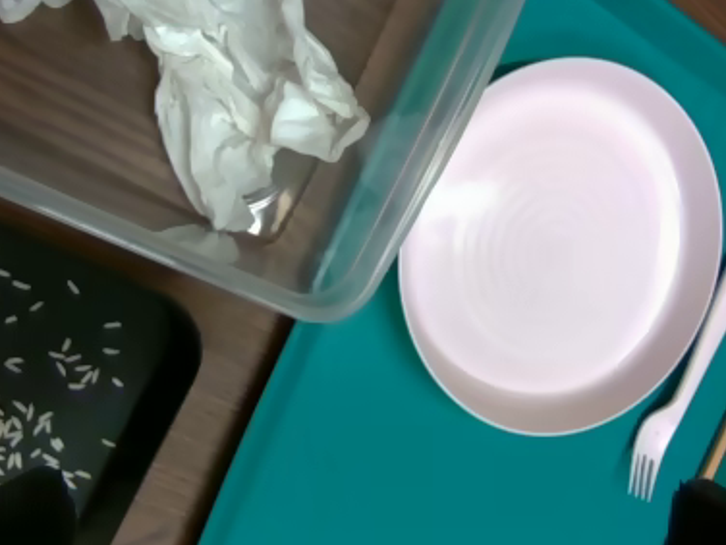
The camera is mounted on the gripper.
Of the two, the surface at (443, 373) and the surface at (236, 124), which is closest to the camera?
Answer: the surface at (236, 124)
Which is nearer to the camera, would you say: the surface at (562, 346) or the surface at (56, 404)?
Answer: the surface at (56, 404)
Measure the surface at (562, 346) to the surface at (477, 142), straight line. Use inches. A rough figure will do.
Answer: 5 inches
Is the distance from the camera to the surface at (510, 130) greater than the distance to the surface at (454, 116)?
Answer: yep
